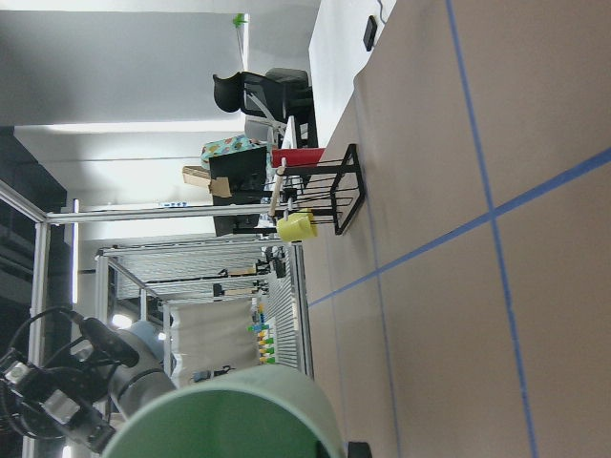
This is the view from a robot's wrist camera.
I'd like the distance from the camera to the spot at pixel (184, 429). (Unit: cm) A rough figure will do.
Its depth is about 18 cm.
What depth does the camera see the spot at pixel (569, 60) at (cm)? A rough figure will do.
Roughly 37 cm.
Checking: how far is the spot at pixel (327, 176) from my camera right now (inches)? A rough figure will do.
Maybe 48 in.
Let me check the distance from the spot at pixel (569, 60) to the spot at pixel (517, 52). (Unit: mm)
70 mm
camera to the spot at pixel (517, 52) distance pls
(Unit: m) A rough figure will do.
The depth is 0.43 m.
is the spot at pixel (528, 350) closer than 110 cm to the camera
yes
